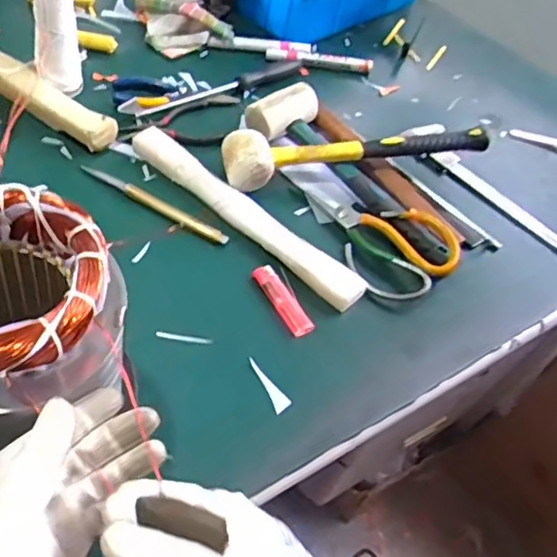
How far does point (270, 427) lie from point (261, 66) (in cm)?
52.9

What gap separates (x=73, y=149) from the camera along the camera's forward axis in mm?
654

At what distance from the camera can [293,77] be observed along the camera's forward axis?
0.82m

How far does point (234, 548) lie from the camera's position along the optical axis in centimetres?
29.8

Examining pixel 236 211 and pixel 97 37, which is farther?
pixel 97 37

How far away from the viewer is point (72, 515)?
1.050ft

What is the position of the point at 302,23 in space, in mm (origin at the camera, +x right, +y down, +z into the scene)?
(27, -349, 850)

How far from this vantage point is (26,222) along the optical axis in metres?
0.36

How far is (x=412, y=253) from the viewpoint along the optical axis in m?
0.63

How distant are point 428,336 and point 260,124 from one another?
298mm

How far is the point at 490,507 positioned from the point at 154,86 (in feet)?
3.57

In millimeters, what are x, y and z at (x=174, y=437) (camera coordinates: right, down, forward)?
(-87, 130, 480)

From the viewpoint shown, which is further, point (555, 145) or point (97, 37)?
point (555, 145)

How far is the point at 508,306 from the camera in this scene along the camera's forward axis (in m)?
0.65

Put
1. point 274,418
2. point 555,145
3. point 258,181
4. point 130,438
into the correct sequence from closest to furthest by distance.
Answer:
1. point 130,438
2. point 274,418
3. point 258,181
4. point 555,145

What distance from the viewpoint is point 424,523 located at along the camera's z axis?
129.3 centimetres

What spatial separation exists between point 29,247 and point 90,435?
134 millimetres

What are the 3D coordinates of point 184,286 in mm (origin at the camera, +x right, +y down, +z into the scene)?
(-91, 8, 563)

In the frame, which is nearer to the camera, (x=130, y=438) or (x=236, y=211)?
(x=130, y=438)

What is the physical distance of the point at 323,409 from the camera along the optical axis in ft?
1.70

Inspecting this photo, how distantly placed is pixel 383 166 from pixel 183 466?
1.348 ft

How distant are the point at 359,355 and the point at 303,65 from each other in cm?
46.8

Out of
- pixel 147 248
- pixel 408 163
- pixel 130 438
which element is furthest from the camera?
pixel 408 163
